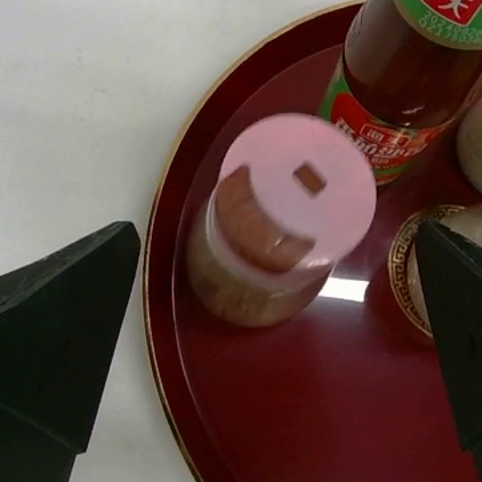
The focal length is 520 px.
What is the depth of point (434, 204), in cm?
27.3
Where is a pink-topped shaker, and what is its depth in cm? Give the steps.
Pixel: (288, 209)
Edge pixels: (213, 189), (344, 255)
Size in pixels = √((344 − 213)² + (255 − 189)²) = 147 px
Physical size ≈ 4.2 cm
Depth = focal length × physical size / size in pixels = 520 × 4.2 / 147 = 14.9 cm
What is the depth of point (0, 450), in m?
0.083
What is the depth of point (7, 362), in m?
0.085
